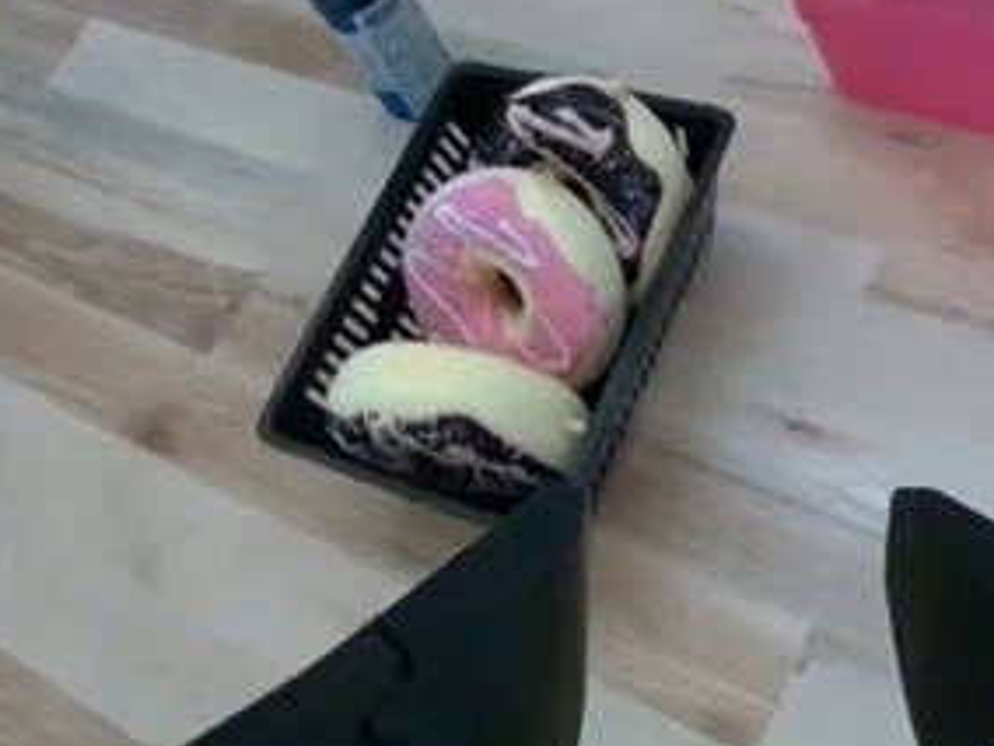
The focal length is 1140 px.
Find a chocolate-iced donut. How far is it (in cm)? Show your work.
Position in the image: (582, 134)
Endpoints: (517, 95), (674, 229)
Span in pixels = sqrt((674 - 517)**2 + (229 - 95)**2) = 206 px
Physical span ~ 7.0 cm
Depth = focal length * physical span / span in pixels = 1140 * 7.0 / 206 = 38.7 cm
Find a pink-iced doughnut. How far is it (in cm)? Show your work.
Position in the image: (512, 267)
Endpoints: (408, 231), (624, 303)
Span in pixels = sqrt((624 - 408)**2 + (303 - 231)**2) = 228 px
Physical span ~ 7.8 cm
Depth = focal length * physical span / span in pixels = 1140 * 7.8 / 228 = 39.0 cm
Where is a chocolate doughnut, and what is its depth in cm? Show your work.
Position in the image: (467, 422)
Endpoints: (332, 388), (576, 449)
Span in pixels = sqrt((576 - 332)**2 + (449 - 388)**2) = 252 px
Physical span ~ 7.6 cm
Depth = focal length * physical span / span in pixels = 1140 * 7.6 / 252 = 34.4 cm
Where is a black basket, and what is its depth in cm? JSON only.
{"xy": [365, 316], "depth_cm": 39.7}
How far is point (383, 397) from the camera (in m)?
0.333
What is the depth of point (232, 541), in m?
0.420
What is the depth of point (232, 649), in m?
0.400
